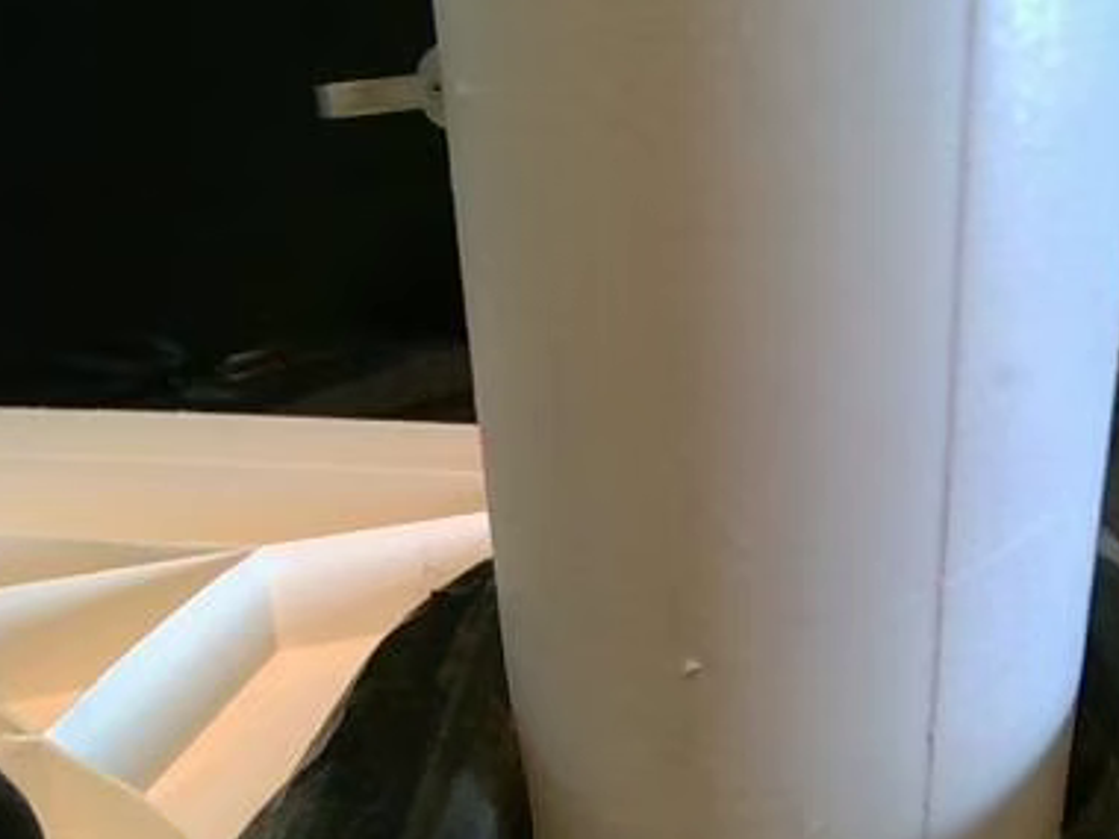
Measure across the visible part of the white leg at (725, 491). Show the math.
Physical size ≈ 3.4 cm
Endpoints: (487, 491), (1099, 491)
Size in the image = 1099 - 487 = 612 px
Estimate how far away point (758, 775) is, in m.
0.063
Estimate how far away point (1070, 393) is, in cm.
6.1
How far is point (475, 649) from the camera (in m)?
0.074
